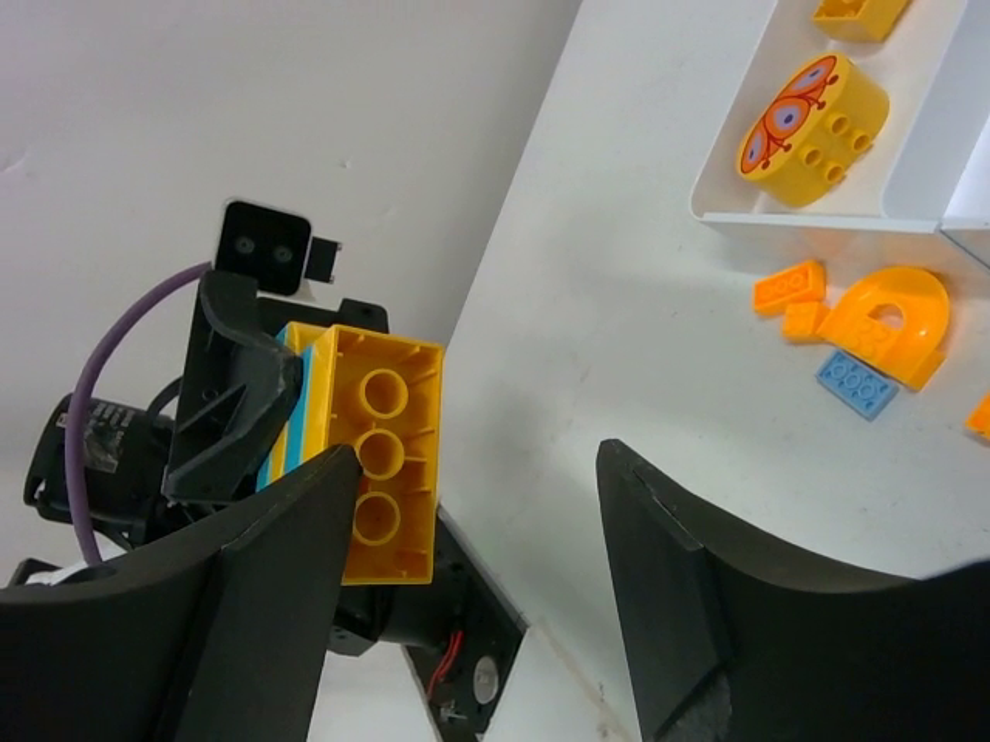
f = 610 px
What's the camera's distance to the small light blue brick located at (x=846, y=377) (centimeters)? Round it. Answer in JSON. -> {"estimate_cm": 25}
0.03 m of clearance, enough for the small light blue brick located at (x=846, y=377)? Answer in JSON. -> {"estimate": true}
